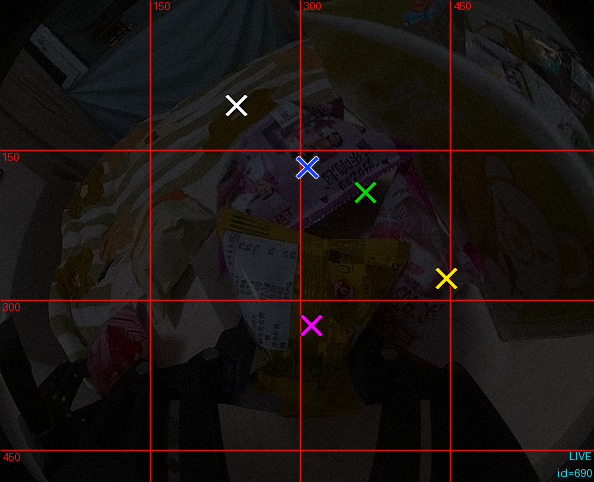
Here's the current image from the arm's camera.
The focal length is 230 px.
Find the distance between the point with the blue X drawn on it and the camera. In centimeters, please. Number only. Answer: 11.7
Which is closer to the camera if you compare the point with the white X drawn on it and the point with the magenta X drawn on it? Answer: point with the magenta X drawn on it
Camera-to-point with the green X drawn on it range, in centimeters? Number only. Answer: 17.3
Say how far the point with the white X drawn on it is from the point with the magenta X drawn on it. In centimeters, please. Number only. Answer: 74.4
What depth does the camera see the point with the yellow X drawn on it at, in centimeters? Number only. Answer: 9.5
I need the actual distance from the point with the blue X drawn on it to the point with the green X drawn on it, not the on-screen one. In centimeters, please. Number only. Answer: 7.4
